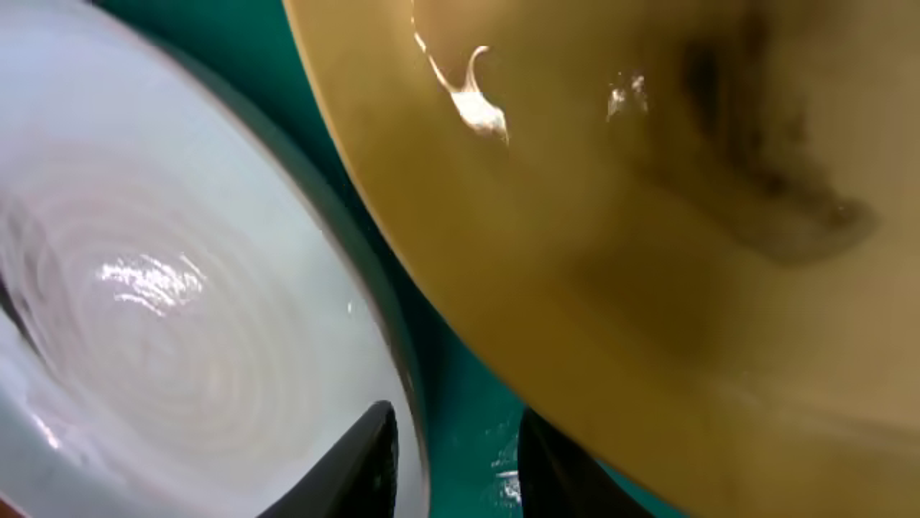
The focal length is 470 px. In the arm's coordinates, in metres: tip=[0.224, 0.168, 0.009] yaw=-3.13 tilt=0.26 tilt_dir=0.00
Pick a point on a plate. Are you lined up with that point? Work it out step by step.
Plate: pixel (630, 160)
Going straight down, the gripper lands at: (474, 377)
Error right in the picture ≈ 0.028 m
Error up in the picture ≈ 0.053 m
Picture right, in the arm's axes = (cos(yaw), sin(yaw)) = (cos(-3.13), sin(-3.13)) = (-1.000, -0.012)
Picture up, in the arm's axes = (-sin(yaw), cos(yaw)) = (0.012, -1.000)
Move = error right · picture right + error up · picture up = 0.028 · (-1.000, -0.012) + 0.053 · (0.012, -1.000) = (-0.027, -0.053) m
Goal = tip + move = (0.224, 0.168) + (-0.027, -0.053) = (0.197, 0.115) m
Length of the move = √((-0.027)² + (-0.053)²) = 0.059 m
Lined up (within 0.02 m)? 0.059 ≥ 0.02, so no
